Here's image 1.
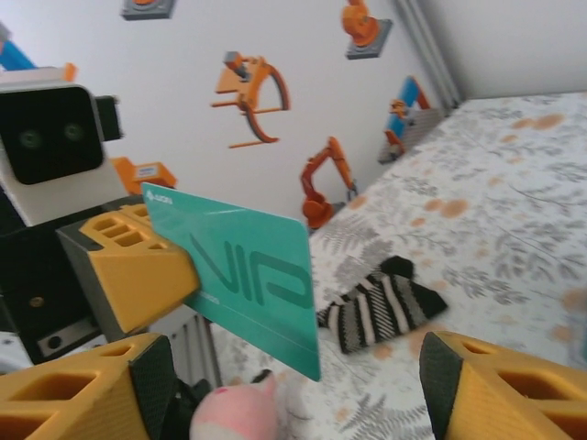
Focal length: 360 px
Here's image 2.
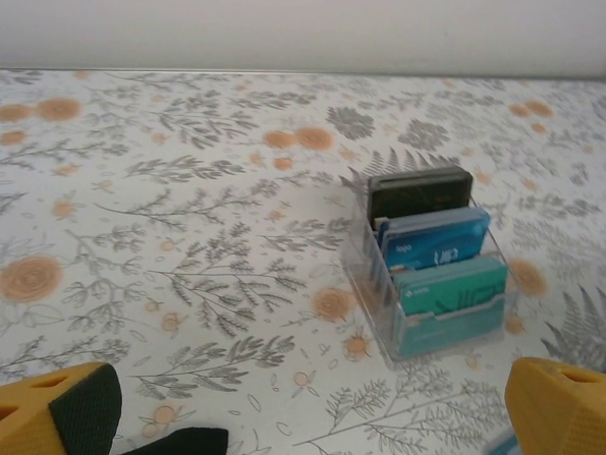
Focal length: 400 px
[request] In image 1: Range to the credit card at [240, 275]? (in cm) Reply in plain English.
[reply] 11.8 centimeters or so.
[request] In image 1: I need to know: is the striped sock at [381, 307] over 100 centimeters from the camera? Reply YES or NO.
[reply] NO
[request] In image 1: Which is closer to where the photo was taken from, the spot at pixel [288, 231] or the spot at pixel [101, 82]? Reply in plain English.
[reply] Pretty sure it's the spot at pixel [288, 231].
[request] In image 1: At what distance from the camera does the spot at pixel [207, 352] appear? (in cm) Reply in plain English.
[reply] Close to 63.0 centimeters.
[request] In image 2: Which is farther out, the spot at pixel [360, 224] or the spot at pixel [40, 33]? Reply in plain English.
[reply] The spot at pixel [40, 33] is further away.
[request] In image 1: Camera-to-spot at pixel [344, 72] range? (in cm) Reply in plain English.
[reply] Looks like 74.8 centimeters.
